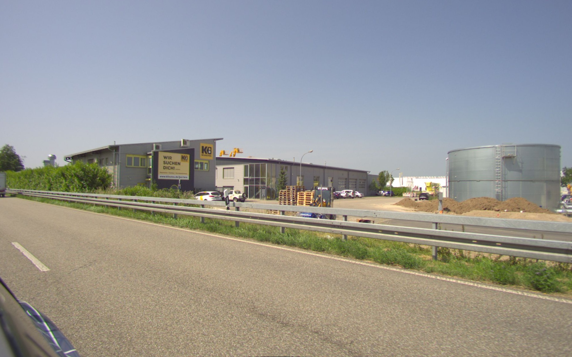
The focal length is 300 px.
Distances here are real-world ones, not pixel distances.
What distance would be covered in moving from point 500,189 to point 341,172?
40339mm

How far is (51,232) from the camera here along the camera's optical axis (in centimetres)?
933

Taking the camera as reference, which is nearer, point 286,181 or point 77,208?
point 77,208

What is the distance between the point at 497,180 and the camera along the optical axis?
30895mm

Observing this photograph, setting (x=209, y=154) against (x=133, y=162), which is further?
(x=209, y=154)

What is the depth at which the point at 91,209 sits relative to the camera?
16960mm

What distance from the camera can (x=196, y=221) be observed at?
478 inches

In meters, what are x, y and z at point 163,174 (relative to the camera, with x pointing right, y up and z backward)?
(-13.42, 0.37, -33.85)

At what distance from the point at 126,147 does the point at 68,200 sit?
11.6 meters

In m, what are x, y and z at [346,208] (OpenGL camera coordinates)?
(1.52, -0.70, -6.97)

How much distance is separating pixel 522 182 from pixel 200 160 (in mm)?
36385

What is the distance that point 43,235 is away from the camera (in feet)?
28.9

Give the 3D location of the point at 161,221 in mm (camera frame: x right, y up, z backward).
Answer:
(-4672, -1666, -11616)

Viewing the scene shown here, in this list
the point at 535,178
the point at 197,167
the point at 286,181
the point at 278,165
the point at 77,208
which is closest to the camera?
the point at 77,208

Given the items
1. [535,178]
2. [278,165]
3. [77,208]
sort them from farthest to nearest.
1. [278,165]
2. [535,178]
3. [77,208]

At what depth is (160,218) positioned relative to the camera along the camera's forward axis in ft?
39.4

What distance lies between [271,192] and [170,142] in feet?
62.8

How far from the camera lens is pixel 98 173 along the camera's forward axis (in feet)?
79.2

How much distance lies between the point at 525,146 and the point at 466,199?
7432 mm

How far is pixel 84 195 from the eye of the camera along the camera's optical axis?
2018cm

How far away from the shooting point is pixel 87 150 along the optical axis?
35.5 meters

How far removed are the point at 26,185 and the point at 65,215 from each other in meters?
35.0
